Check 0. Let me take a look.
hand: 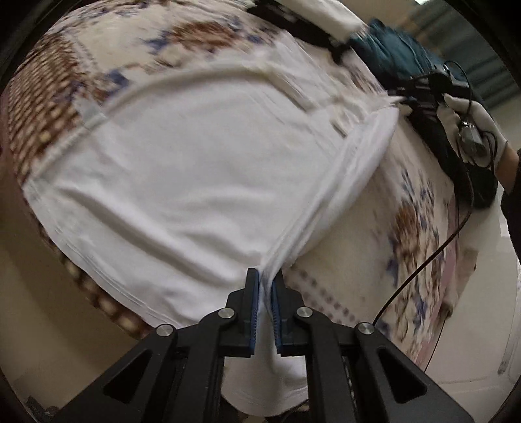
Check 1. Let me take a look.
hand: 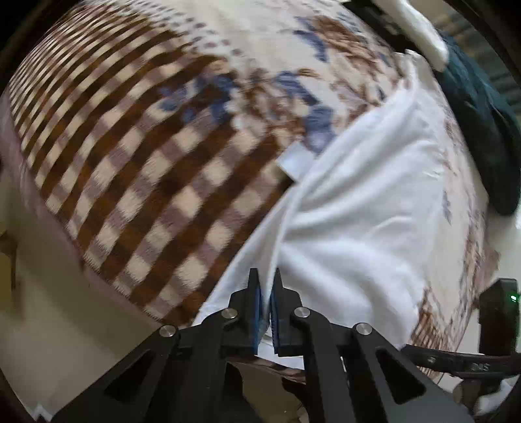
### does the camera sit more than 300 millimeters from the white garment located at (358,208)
No

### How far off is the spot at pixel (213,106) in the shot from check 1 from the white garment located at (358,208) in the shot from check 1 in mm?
roughly 140 millimeters

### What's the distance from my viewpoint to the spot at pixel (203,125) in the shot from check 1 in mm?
Looks like 119 millimeters.

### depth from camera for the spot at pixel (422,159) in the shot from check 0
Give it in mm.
I'd say 424 millimeters.

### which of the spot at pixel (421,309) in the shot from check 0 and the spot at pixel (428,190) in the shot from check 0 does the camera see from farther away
The spot at pixel (428,190) in the shot from check 0 is the more distant one.

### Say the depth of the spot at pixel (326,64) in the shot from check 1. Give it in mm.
It's about 159 millimeters away.

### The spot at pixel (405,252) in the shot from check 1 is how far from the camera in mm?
Its depth is about 187 millimeters.

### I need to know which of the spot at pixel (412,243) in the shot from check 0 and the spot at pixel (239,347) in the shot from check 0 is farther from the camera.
The spot at pixel (412,243) in the shot from check 0, I'd say.

